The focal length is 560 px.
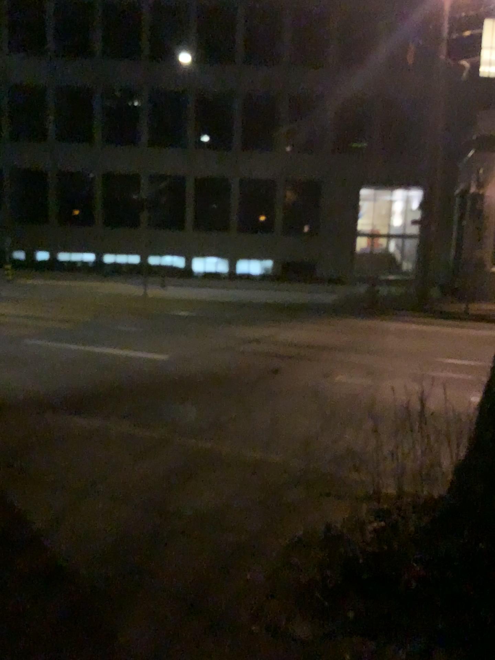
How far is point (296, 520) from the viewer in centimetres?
303

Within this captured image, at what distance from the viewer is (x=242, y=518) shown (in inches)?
120

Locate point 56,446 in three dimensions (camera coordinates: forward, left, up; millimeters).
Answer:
(4297, 1467, -953)

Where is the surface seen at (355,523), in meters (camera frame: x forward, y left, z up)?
(2.81, -0.55, -1.01)

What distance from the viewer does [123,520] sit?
2988mm

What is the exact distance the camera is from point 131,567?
254cm

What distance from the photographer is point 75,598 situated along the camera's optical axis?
7.65 ft

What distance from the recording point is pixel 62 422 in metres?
4.94

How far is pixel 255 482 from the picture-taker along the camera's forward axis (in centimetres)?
369

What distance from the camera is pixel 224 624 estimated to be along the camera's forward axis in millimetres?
2172

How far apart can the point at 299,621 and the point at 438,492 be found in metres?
1.06

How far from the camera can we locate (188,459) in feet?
13.5

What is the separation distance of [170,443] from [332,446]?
1364 millimetres

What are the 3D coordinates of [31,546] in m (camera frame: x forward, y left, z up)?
(2.68, 1.04, -1.08)
